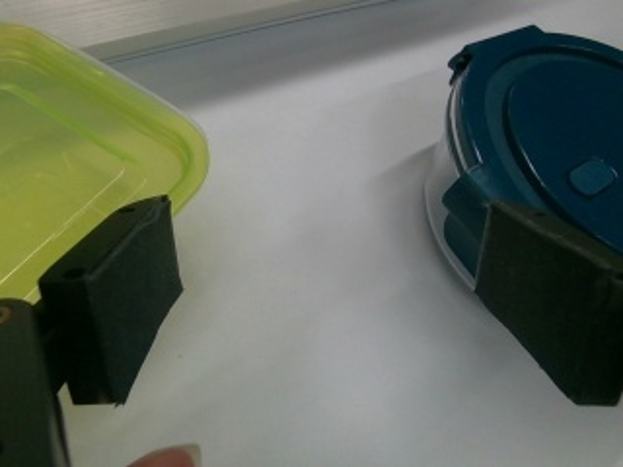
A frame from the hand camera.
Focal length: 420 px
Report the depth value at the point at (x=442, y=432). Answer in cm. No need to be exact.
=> approx. 17 cm
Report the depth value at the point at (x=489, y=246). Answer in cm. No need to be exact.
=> approx. 10 cm
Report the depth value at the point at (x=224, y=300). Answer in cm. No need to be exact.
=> approx. 18 cm
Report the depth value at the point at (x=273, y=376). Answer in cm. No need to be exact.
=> approx. 17 cm
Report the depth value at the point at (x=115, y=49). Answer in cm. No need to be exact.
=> approx. 22 cm
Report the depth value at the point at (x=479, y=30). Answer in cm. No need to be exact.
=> approx. 32 cm
